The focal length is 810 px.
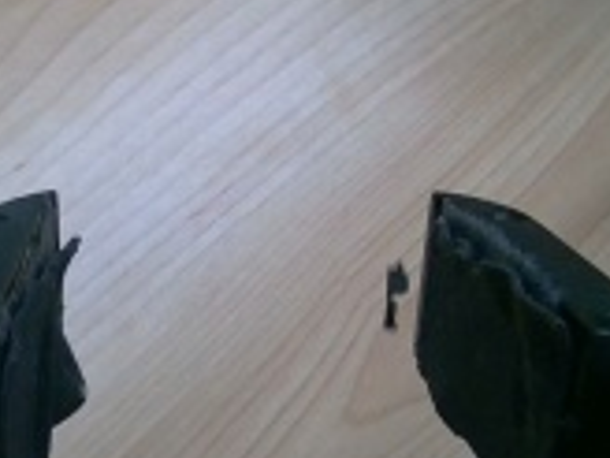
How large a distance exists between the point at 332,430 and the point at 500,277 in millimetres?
102

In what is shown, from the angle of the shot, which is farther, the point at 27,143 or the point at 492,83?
the point at 492,83

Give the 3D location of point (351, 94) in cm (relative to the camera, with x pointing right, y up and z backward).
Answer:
(1.1, 3.5, -21.8)

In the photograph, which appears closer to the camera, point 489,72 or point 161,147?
point 161,147

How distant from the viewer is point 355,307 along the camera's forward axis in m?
0.197

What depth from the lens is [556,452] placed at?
3.19 inches

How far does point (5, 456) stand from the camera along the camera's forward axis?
2.88 inches

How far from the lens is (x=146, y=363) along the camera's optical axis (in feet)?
0.579

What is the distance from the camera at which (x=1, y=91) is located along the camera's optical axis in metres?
0.189

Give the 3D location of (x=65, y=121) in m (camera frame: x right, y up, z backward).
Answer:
(-0.059, 0.026, -0.191)

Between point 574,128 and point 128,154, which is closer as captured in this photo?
point 128,154

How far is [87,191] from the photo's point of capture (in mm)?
187

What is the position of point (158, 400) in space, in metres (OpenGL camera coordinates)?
(-0.032, -0.038, -0.174)

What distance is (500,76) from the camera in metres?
0.234

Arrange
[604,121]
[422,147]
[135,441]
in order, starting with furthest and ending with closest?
[604,121]
[422,147]
[135,441]

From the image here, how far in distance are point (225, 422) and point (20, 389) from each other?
0.336ft

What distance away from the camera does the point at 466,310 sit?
0.098 meters

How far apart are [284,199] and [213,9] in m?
0.056

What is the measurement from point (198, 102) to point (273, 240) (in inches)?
1.58

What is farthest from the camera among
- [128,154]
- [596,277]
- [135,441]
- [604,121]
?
[604,121]

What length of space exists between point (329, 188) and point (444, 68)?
0.051 meters

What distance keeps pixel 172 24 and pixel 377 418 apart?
0.111 m

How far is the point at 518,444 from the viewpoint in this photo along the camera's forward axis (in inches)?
3.44
